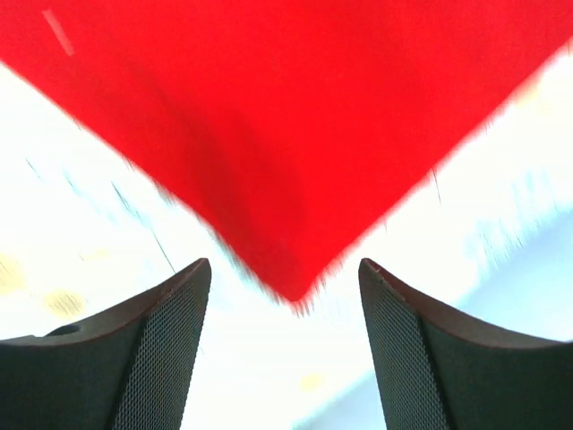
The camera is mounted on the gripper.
Please compare the spot at (349, 236) and the spot at (108, 62) and say which is nearer to the camera. -> the spot at (108, 62)
The spot at (522, 121) or the spot at (197, 168): which one is nearer the camera? -> the spot at (197, 168)
Now find how far the spot at (197, 168) is from the spot at (284, 80). (Unit: millimeters) -> 64 millimeters
